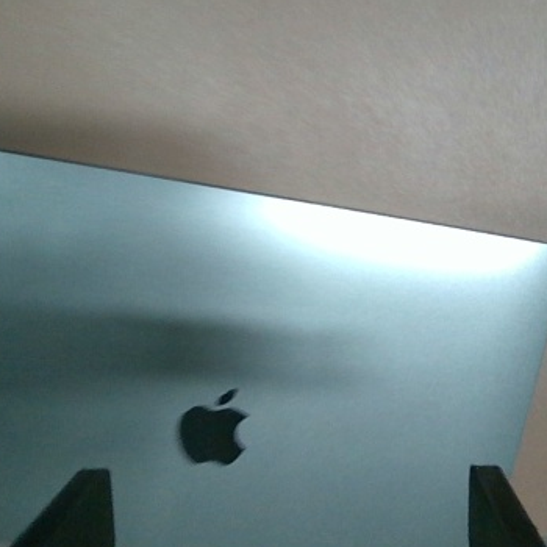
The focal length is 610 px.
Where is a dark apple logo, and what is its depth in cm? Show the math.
Position in the image: (214, 429)
Endpoints: (182, 449), (244, 420)
Span in pixels = √((244 − 182)² + (449 − 420)²) = 68 px
Real span ≈ 3.1 cm
Distance from the camera = focal length × real span ÷ span in pixels = 610 × 3.1 ÷ 68 = 27.8 cm
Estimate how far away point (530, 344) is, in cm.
29.2
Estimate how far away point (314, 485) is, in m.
0.287
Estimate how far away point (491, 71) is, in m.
0.267
